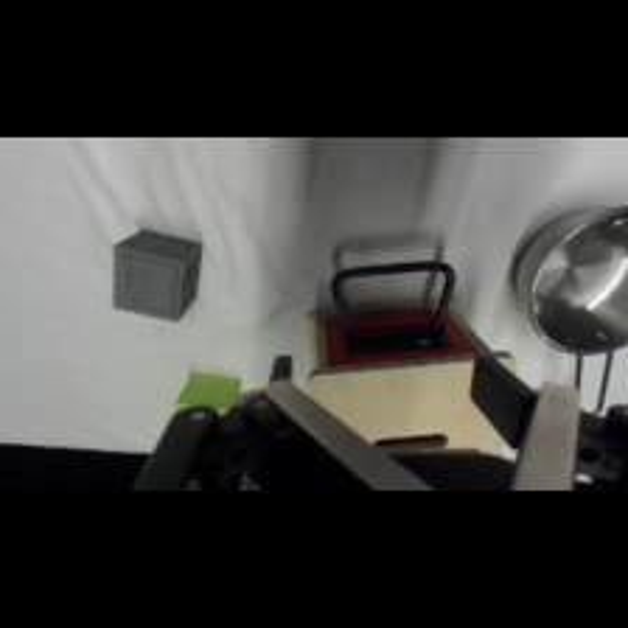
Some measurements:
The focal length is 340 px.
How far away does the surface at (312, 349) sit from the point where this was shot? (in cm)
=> About 33.8 centimetres
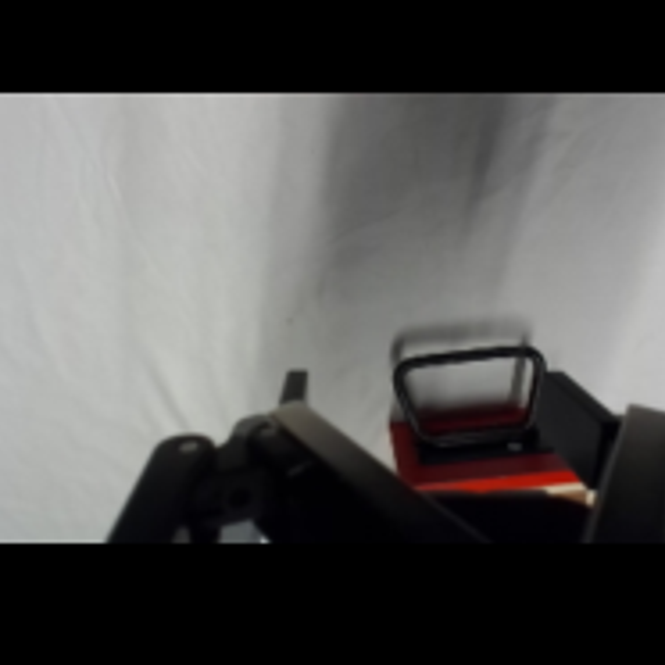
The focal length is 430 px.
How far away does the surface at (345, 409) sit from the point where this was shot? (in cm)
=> About 34.9 centimetres
